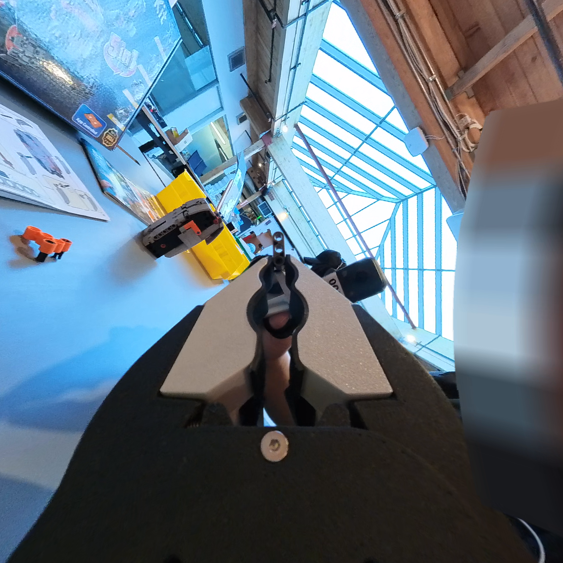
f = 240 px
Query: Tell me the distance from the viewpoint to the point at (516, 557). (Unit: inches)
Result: 1.6 in
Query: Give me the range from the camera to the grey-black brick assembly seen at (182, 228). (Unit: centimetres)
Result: 35.6 cm
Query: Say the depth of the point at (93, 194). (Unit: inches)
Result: 11.9 in
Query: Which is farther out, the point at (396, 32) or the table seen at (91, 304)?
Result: The point at (396, 32)
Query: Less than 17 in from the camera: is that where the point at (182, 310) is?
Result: Yes
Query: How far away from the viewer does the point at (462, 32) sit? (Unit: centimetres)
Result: 213.3 cm
